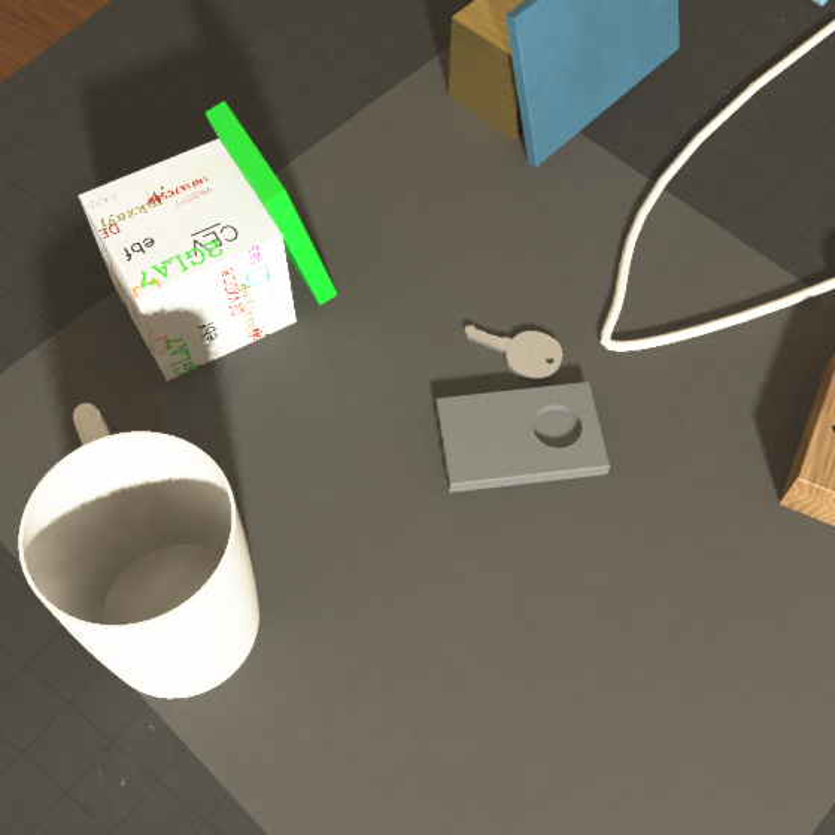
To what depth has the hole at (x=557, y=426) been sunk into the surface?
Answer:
0.5 centimetres.
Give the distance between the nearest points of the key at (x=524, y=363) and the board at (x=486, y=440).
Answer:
0.7 centimetres.
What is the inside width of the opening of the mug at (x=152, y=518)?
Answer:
7.3 centimetres.
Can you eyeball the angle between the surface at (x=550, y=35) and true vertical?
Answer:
17°.
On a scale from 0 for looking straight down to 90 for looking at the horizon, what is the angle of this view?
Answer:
30°.
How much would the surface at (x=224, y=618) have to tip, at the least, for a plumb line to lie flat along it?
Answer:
1°.
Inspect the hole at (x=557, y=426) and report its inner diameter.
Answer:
2.3 centimetres.
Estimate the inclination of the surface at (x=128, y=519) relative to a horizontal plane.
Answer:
87°.
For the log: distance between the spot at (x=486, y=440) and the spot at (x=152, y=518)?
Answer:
15.5 centimetres.
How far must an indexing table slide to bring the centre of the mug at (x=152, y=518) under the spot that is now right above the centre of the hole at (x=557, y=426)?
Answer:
19.2 centimetres.
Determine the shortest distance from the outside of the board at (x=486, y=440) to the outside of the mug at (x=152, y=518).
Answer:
9.8 centimetres.
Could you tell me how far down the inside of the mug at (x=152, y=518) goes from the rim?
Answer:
9.5 centimetres.
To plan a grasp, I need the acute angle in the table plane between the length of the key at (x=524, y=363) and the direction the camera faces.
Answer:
56°.
